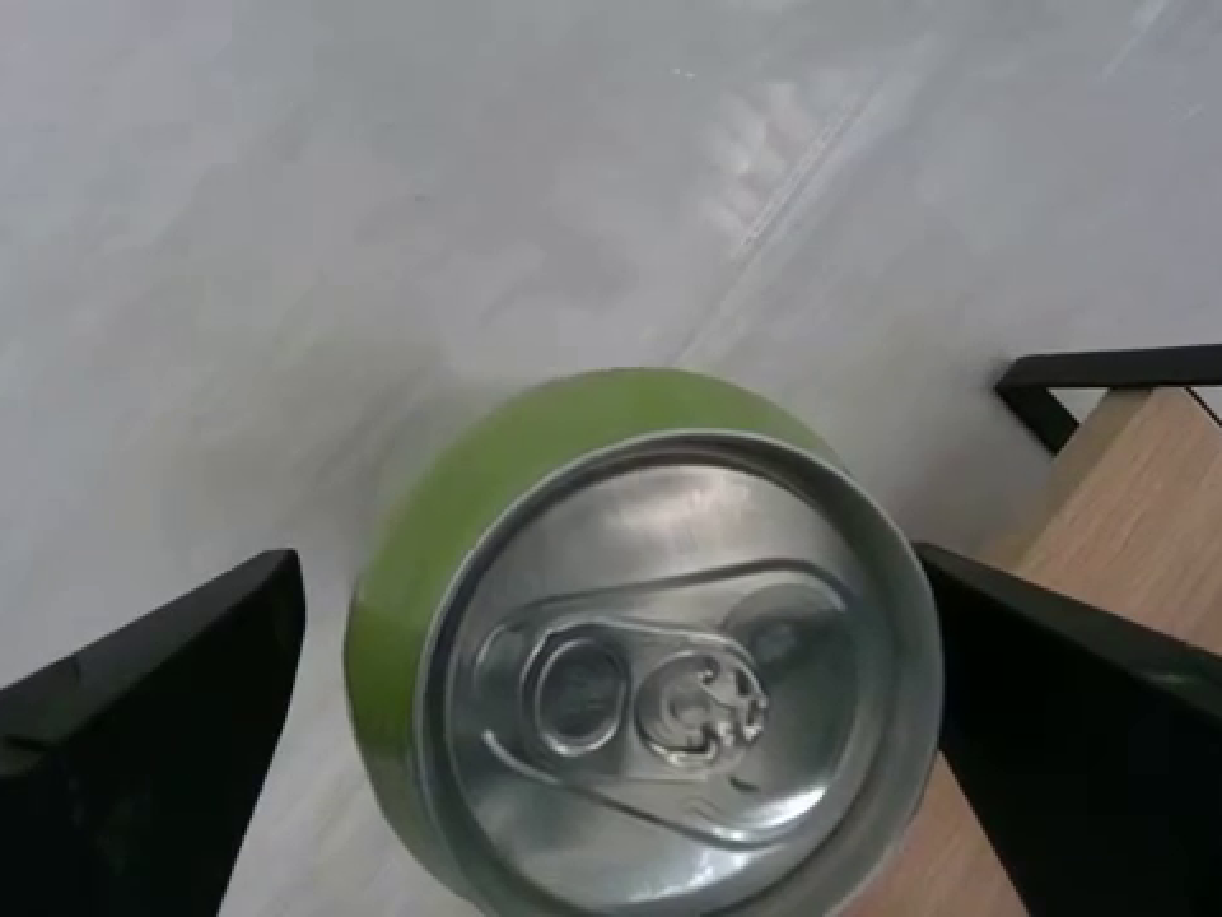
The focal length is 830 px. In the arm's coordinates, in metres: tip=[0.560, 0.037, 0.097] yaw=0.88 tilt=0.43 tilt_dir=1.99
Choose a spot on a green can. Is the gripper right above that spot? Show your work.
Green can: pixel (645, 676)
Spot straight below the gripper: (596, 601)
Offset right in the image ≈ -0.002 m
Offset up in the image ≈ -0.003 m
Image right, in the arm's axes = (cos(yaw), sin(yaw)) = (cos(0.88), sin(0.88)) = (0.637, 0.771)
Image up, in the arm's axes = (-sin(yaw), cos(yaw)) = (-0.771, 0.637)
Move = offset right × image right + offset up × image up = -0.002 × (0.637, 0.771) + (-0.003) × (-0.771, 0.637) = (0.001, -0.003) m
Target = tip + move = (0.560, 0.037) + (0.001, -0.003) = (0.561, 0.034) m
Length of the move = √(0.001² + (-0.003)²) = 0.003 m
Lined up (within 0.02 m)? 0.003 < 0.02, so yes
